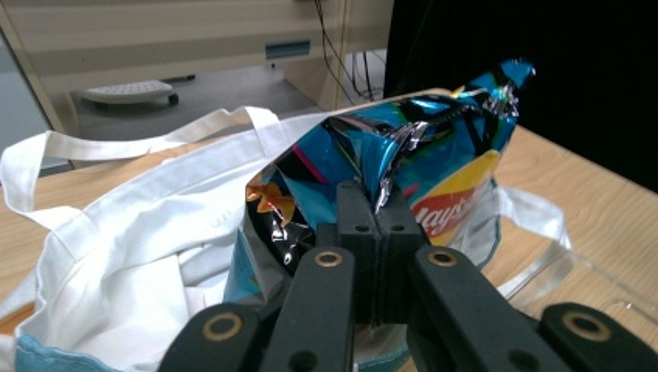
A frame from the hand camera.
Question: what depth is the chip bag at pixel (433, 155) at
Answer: 12.3 centimetres

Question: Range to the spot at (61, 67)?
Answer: 107.1 centimetres

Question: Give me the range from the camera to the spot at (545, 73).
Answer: 116.5 centimetres

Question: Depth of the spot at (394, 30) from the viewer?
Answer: 141.9 centimetres

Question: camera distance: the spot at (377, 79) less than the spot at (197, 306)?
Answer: nope

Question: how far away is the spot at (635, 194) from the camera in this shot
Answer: 42.0 centimetres

